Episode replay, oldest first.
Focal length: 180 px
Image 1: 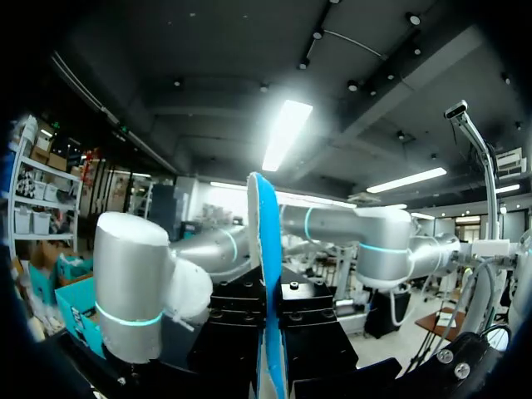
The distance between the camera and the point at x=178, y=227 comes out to 1.8 metres.
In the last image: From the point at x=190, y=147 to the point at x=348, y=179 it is 4.6 metres.
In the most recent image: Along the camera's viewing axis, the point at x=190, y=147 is 4.3 metres out.
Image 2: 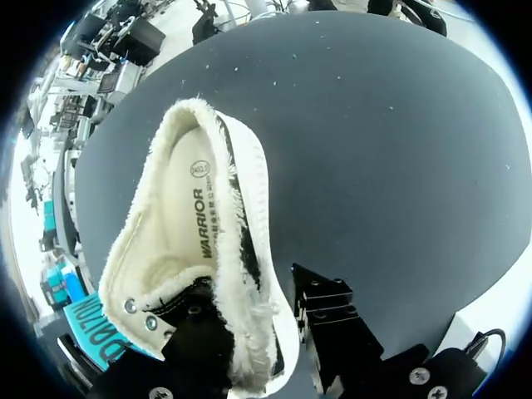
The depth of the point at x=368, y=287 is 0.1 metres.
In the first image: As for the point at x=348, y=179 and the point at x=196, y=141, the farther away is the point at x=348, y=179.
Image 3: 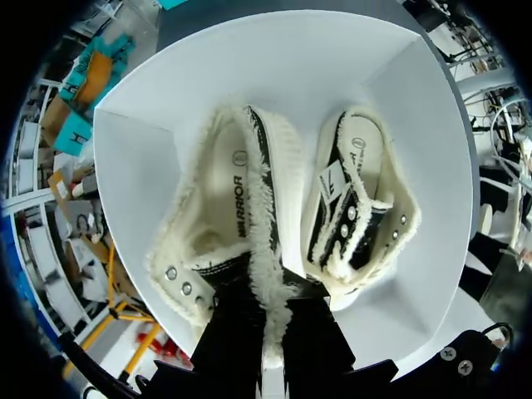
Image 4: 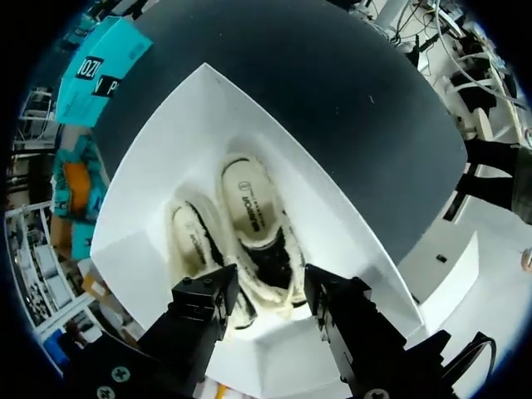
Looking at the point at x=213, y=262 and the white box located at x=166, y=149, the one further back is the point at x=213, y=262.
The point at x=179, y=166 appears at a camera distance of 0.2 metres.
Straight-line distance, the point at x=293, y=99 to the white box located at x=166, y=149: 0.2 metres.
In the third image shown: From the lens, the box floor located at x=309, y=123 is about 0.2 metres away.
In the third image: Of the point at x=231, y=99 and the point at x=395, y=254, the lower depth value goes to the point at x=395, y=254.
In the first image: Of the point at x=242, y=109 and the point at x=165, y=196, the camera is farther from the point at x=242, y=109.
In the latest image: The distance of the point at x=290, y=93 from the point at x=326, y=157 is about 0.1 metres.
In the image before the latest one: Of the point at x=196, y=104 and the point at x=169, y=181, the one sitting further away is the point at x=169, y=181.
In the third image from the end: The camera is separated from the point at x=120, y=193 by 0.2 metres.
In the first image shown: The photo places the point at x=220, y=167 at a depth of 5.0 metres.
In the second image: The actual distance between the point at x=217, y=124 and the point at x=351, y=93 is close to 0.1 metres.
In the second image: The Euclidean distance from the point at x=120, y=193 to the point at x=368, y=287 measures 0.3 metres.
